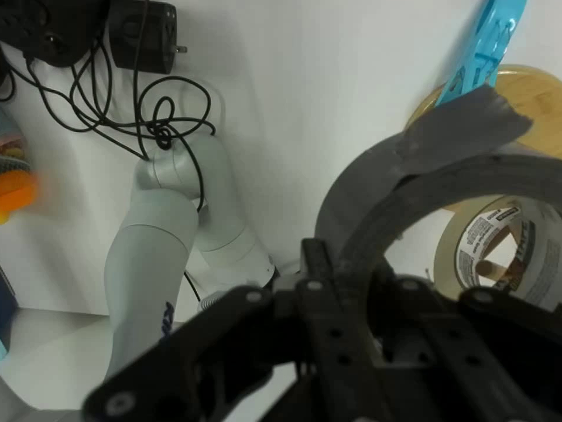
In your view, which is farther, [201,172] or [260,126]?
[260,126]

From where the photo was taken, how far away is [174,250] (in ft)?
1.242

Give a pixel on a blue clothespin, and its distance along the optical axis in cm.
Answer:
[486,53], 36.4 cm

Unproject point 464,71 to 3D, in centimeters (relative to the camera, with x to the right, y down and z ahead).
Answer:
(15.9, -12.1, 38.5)

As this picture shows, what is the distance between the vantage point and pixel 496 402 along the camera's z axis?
7.7 centimetres

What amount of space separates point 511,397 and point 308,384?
3.7 cm

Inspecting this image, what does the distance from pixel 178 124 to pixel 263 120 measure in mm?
98

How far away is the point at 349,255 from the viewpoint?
0.137 metres

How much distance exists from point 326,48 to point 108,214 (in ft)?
1.216

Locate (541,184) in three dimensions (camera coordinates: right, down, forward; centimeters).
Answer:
(7.6, -0.8, 13.1)

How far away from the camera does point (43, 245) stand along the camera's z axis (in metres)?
0.646

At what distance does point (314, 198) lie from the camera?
1.720 ft

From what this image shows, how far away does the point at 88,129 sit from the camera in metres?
0.502

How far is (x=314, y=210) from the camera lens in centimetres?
53.3

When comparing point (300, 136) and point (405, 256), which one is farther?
point (405, 256)

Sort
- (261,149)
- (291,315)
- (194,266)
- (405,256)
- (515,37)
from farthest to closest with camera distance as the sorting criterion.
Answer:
1. (194,266)
2. (405,256)
3. (261,149)
4. (515,37)
5. (291,315)

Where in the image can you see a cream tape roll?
(447, 257)

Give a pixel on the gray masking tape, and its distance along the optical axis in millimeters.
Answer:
[365,188], 142 millimeters

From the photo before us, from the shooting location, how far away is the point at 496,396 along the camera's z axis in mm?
78

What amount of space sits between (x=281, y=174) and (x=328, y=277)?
14.99 inches
